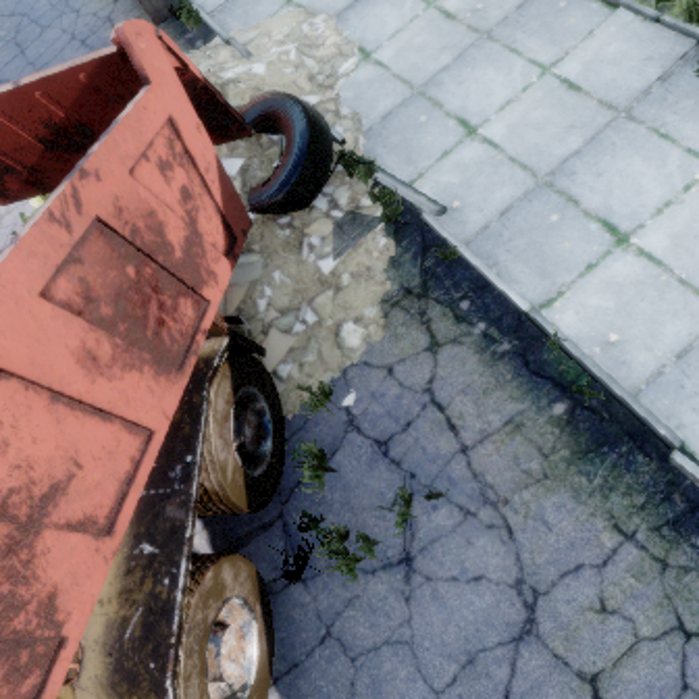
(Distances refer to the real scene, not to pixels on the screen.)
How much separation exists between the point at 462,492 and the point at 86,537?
2.99 m

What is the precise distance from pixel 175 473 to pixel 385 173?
3822 millimetres

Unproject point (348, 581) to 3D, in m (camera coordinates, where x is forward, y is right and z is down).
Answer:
(5.24, -0.02, 1.71)

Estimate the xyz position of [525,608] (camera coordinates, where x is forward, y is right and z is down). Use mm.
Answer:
(4920, 1207, 1762)

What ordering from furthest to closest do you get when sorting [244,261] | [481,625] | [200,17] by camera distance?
[200,17], [244,261], [481,625]

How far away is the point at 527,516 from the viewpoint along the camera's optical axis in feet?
16.7

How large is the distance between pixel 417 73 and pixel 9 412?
239 inches

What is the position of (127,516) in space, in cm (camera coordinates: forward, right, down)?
(363, -119, 87)

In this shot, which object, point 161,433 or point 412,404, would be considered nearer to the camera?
point 161,433

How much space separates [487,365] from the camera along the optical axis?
18.7ft

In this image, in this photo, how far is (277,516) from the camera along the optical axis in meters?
5.85

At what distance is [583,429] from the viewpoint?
5.24 metres

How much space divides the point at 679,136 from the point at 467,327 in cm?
258

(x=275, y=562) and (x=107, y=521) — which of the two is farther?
(x=275, y=562)

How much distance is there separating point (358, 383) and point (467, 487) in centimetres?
133

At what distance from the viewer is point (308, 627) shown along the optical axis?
17.7ft

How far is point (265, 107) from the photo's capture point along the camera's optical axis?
6.93 metres

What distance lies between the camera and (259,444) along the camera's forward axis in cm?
556

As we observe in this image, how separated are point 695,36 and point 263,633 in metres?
6.49

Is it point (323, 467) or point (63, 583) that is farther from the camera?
point (323, 467)

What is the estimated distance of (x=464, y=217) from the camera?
251 inches

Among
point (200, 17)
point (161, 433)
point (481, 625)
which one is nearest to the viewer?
point (161, 433)

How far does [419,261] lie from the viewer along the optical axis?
6285 mm
